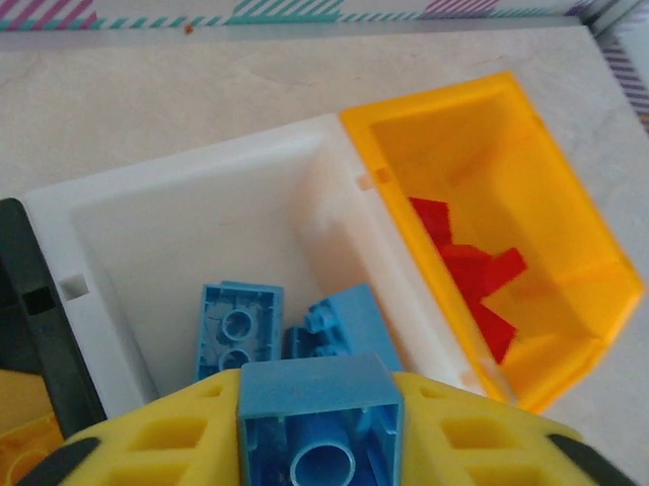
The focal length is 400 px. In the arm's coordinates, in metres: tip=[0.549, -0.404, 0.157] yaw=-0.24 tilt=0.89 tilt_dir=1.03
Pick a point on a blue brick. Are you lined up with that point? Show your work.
Blue brick: pixel (320, 430)
Where the gripper would land if it went straight down: (322, 394)
Offset right in the picture ≈ -0.004 m
Offset up in the picture ≈ -0.007 m
Picture right, in the arm's axes = (cos(yaw), sin(yaw)) = (cos(-0.24), sin(-0.24)) = (0.971, -0.238)
Picture up, in the arm's axes = (-sin(yaw), cos(yaw)) = (0.238, 0.971)
Move = offset right · picture right + offset up · picture up = -0.004 · (0.971, -0.238) + (-0.007) · (0.238, 0.971) = (-0.006, -0.006) m
Target = tip + move = (0.549, -0.404) + (-0.006, -0.006) = (0.543, -0.410) m
Distance to move = √((-0.006)² + (-0.006)²) = 0.008 m
Lined up (within 0.02 m)? 0.008 < 0.02, so yes
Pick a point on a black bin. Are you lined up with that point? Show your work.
Black bin: pixel (28, 324)
Where the gripper would land if it went straight down: (322, 394)
Offset right in the picture ≈ -0.074 m
Offset up in the picture ≈ 0.020 m
Picture right, in the arm's axes = (cos(yaw), sin(yaw)) = (cos(-0.24), sin(-0.24)) = (0.971, -0.238)
Picture up, in the arm's axes = (-sin(yaw), cos(yaw)) = (0.238, 0.971)
Move = offset right · picture right + offset up · picture up = -0.074 · (0.971, -0.238) + 0.020 · (0.238, 0.971) = (-0.067, 0.037) m
Target = tip + move = (0.549, -0.404) + (-0.067, 0.037) = (0.482, -0.367) m
Distance to move = √((-0.067)² + 0.037²) = 0.077 m
Lined up (within 0.02 m)? 0.077 ≥ 0.02, so no
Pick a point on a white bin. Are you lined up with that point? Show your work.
White bin: pixel (182, 218)
Where the gripper would land if it went straight down: (322, 394)
Offset right in the picture ≈ -0.037 m
Offset up in the picture ≈ 0.073 m
Picture right, in the arm's axes = (cos(yaw), sin(yaw)) = (cos(-0.24), sin(-0.24)) = (0.971, -0.238)
Picture up, in the arm's axes = (-sin(yaw), cos(yaw)) = (0.238, 0.971)
Move = offset right · picture right + offset up · picture up = -0.037 · (0.971, -0.238) + 0.073 · (0.238, 0.971) = (-0.019, 0.080) m
Target = tip + move = (0.549, -0.404) + (-0.019, 0.080) = (0.530, -0.324) m
Distance to move = √((-0.019)² + 0.080²) = 0.082 m
Lined up (within 0.02 m)? 0.082 ≥ 0.02, so no
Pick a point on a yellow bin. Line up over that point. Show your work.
Yellow bin: pixel (447, 116)
Where the gripper would land if it went straight down: (322, 394)
Offset right in the picture ≈ 0.091 m
Offset up in the picture ≈ 0.143 m
Picture right, in the arm's axes = (cos(yaw), sin(yaw)) = (cos(-0.24), sin(-0.24)) = (0.971, -0.238)
Picture up, in the arm's axes = (-sin(yaw), cos(yaw)) = (0.238, 0.971)
Move = offset right · picture right + offset up · picture up = 0.091 · (0.971, -0.238) + 0.143 · (0.238, 0.971) = (0.122, 0.117) m
Target = tip + move = (0.549, -0.404) + (0.122, 0.117) = (0.671, -0.287) m
Distance to move = √(0.122² + 0.117²) = 0.169 m
Lined up already (within 0.02 m)? 0.169 ≥ 0.02, so no
